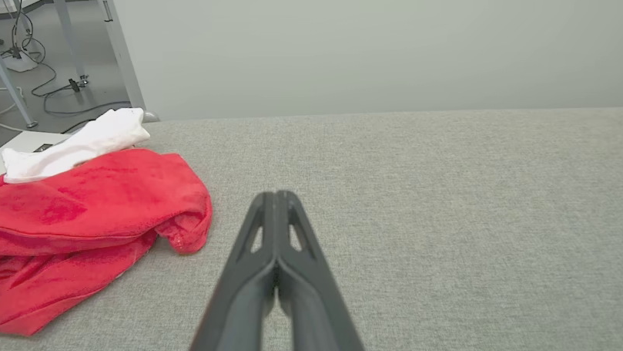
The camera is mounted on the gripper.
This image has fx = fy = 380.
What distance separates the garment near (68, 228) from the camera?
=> 23.5 cm
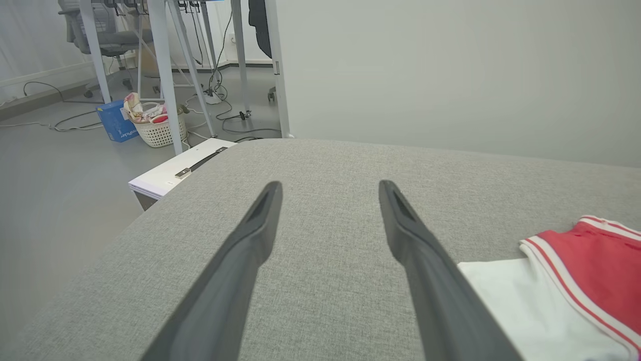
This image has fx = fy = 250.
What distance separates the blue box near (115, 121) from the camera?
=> 129.8 cm
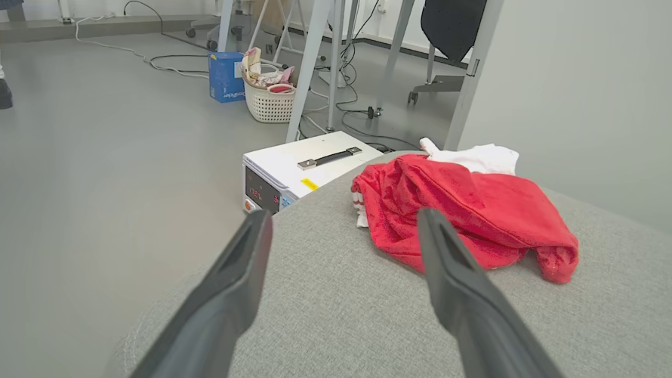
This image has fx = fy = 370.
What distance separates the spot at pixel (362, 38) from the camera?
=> 305.9 cm
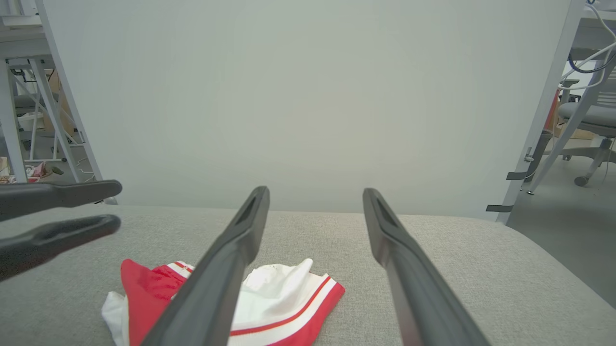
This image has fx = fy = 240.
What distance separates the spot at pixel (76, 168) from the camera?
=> 125.9 cm
